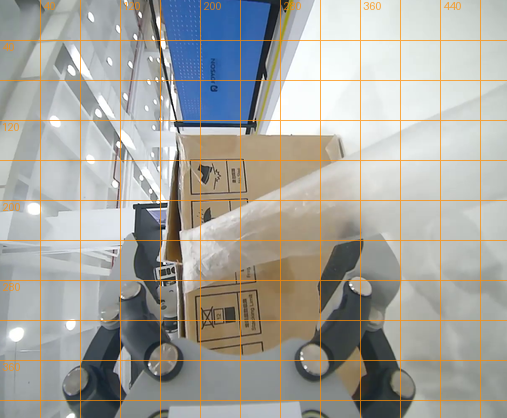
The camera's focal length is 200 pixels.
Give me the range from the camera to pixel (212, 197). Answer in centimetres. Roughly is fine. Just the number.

16

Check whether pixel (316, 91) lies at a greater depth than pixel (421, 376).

yep

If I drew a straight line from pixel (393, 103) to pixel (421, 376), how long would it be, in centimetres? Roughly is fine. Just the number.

20

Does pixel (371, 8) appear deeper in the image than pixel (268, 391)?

yep

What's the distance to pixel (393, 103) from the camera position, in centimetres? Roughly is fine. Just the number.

15

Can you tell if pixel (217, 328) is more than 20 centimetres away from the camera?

nope

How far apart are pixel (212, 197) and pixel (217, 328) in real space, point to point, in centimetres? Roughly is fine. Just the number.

10

